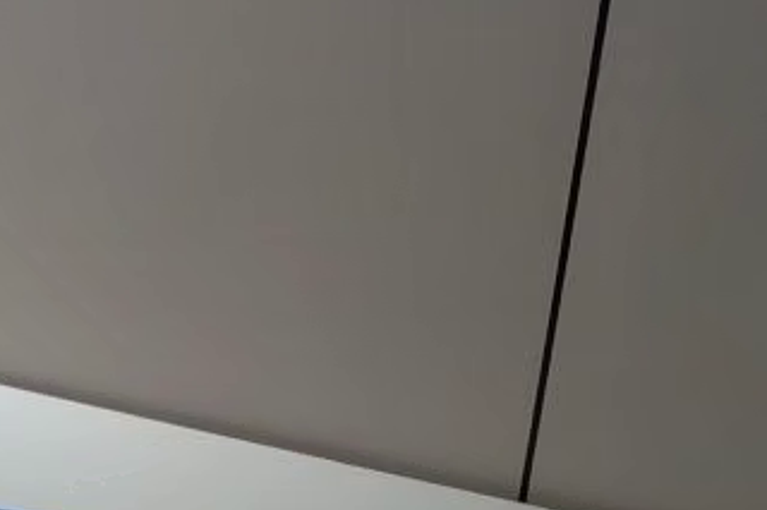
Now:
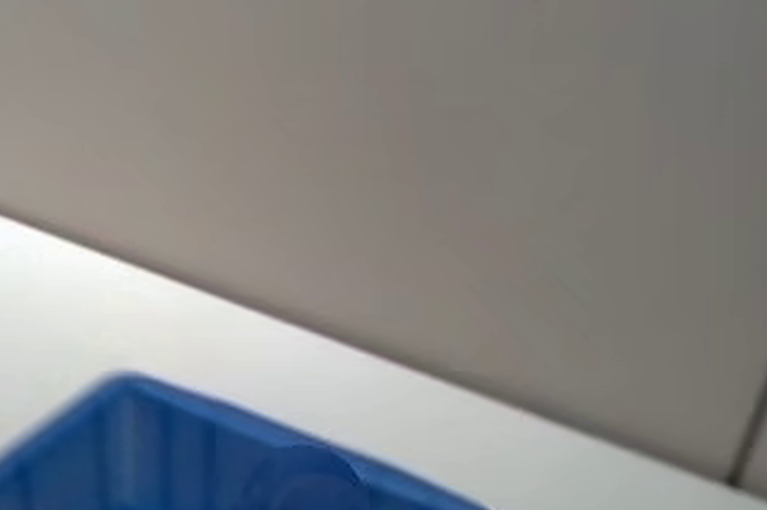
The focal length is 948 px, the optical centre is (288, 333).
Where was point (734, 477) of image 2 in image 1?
[523, 494]
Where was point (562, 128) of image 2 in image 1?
[309, 200]
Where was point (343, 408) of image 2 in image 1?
[153, 486]
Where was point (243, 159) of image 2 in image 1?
[22, 258]
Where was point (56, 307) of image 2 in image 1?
out of view
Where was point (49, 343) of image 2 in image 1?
out of view
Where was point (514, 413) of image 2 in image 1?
[313, 462]
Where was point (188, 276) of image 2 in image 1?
out of view
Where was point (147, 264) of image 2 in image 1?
out of view
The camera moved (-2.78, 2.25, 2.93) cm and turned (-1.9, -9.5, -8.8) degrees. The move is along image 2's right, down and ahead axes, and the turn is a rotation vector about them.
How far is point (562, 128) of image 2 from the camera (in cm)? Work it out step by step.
Match in image 1: (309, 200)
Lens distortion: small
Without the rotation = (309, 200) rotated by (1.9, 9.5, 8.8) degrees = (492, 182)
Disparity in x = 492 - 562 = -70 px
Pixels from centre = 492 - 288 = 204 px
Depth = (focal length * move right - pixels from centre * move ahead) / disparity = (948 * (-2.78) - 204 * 2.93) / (-70) = (-2635.44 - 597.72) / (-70) = -3233.16 / (-70) = 46.2 cm
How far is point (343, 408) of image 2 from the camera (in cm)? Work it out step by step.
Match in image 1: (153, 486)
Lens distortion: small
Without the rotation = (153, 486) rotated by (1.9, 9.5, 8.8) degrees = (292, 442)
Disparity in x = 292 - 343 = -51 px
Pixels from centre = 292 - 288 = 4 px
Depth = (focal length * move right - pixels from centre * move ahead) / disparity = (948 * (-2.78) - 4 * 2.93) / (-51) = (-2635.44 - 11.72) / (-51) = -2647.16 / (-51) = 51.9 cm
